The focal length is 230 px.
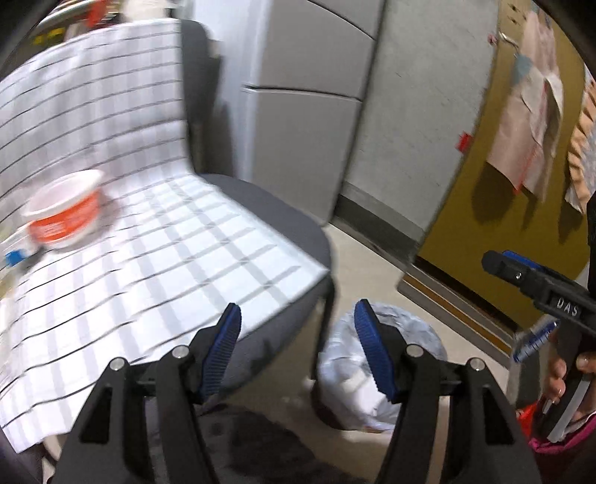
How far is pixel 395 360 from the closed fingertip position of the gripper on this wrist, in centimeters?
6.9

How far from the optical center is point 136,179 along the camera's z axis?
0.326 metres

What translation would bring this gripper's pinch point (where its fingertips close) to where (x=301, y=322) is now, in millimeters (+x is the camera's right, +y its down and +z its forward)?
(4, 32, 76)

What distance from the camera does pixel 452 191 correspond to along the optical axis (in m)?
0.663

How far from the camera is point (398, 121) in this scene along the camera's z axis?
2.358ft

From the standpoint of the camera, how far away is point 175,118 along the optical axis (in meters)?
0.321

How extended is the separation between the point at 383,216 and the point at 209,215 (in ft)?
2.823

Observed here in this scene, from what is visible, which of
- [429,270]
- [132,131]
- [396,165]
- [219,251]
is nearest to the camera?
[219,251]

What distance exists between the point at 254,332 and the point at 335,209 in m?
1.013

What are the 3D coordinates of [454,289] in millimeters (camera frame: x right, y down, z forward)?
(709, 175, 852)

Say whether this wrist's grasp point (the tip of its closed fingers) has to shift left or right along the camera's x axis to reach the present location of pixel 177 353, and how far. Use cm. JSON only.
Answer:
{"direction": "left", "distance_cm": 4.4}

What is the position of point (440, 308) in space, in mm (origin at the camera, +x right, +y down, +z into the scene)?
(601, 242, 808)

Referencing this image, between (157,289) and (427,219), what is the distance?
95.1cm

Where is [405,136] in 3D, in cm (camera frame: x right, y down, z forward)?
(41.6, -44.3, 73.3)

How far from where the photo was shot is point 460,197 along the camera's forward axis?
65.1cm

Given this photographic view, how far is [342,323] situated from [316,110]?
56.1 centimetres

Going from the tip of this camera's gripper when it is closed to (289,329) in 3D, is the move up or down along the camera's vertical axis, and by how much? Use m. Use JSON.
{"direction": "down", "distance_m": 0.035}

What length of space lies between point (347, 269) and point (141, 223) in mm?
779

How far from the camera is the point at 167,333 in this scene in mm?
157

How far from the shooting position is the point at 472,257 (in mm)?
708

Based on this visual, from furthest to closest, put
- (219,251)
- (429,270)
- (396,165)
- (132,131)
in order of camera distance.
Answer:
1. (429,270)
2. (396,165)
3. (132,131)
4. (219,251)

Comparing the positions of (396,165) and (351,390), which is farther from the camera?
(396,165)

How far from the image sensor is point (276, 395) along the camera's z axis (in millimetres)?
524

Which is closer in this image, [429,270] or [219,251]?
[219,251]

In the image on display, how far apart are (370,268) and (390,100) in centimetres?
69.8

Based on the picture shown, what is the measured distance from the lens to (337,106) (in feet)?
2.034
